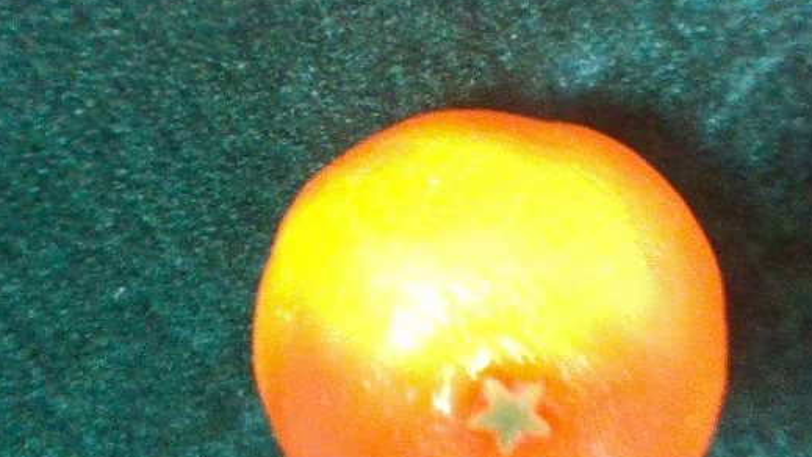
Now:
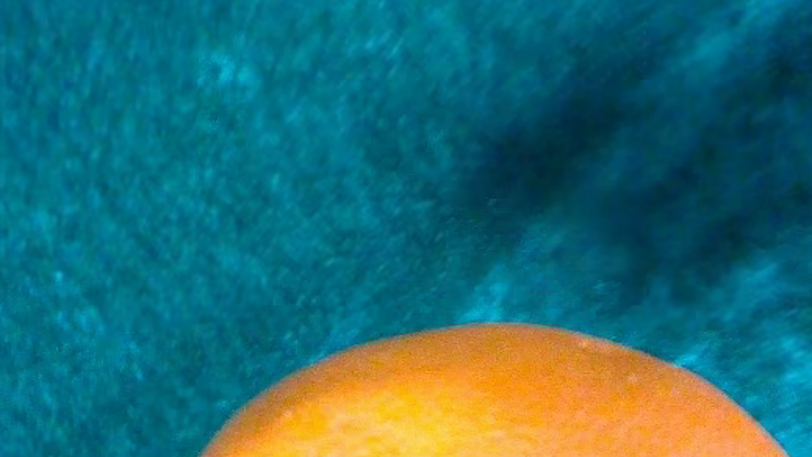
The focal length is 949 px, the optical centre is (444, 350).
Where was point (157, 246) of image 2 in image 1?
out of view
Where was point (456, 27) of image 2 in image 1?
out of view
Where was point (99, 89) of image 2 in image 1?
out of view
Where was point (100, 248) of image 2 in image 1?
out of view
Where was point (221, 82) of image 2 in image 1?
out of view
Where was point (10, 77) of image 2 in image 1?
out of view
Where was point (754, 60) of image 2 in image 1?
out of view
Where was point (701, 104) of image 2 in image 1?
out of view
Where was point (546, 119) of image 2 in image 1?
out of view
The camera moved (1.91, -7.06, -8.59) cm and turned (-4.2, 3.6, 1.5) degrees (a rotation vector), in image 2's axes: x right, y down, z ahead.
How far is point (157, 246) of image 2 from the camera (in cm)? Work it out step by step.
Same point in image 1: out of view, so can't triangulate
Estimated depth ≈ 22.9 cm
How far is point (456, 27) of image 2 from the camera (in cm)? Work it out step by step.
Same point in image 1: out of view, so can't triangulate
Estimated depth ≈ 21.3 cm
